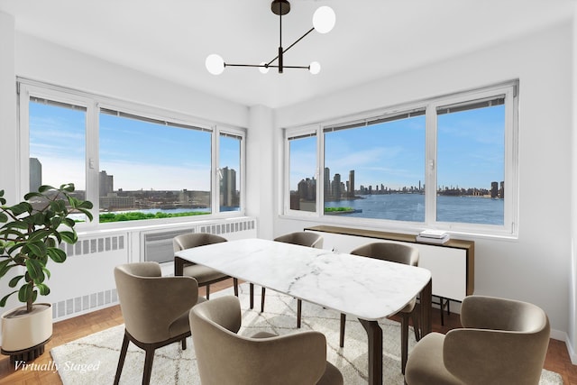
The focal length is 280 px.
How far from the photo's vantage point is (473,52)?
9.42ft

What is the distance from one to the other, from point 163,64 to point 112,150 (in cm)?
121

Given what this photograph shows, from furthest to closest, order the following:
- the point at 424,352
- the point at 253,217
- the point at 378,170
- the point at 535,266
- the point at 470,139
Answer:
the point at 253,217
the point at 378,170
the point at 470,139
the point at 535,266
the point at 424,352

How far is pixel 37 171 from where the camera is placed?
2.82 meters

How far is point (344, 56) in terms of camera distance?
295cm

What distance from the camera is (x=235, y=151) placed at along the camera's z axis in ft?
15.8

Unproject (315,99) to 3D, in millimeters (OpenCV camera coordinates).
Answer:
(425, -1435, 4312)

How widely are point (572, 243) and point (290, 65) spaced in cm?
309

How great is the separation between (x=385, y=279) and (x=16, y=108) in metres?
3.62

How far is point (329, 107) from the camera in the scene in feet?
13.6

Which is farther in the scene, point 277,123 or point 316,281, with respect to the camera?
point 277,123

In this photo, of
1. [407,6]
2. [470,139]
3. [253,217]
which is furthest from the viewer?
[253,217]

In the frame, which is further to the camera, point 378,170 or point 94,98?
point 378,170

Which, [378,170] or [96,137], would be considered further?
[378,170]

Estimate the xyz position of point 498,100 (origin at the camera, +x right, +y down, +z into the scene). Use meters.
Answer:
(2.18, -0.96, 2.91)

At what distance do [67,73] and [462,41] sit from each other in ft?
12.9

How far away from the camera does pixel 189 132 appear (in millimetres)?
4191

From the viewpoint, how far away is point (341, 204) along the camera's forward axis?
426 cm

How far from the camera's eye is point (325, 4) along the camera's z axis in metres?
2.12

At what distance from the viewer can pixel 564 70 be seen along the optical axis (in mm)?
2416

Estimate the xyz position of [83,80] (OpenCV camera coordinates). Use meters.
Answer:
(-2.18, -1.19, 2.97)

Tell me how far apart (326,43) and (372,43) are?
443 mm

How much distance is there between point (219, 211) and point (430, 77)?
136 inches
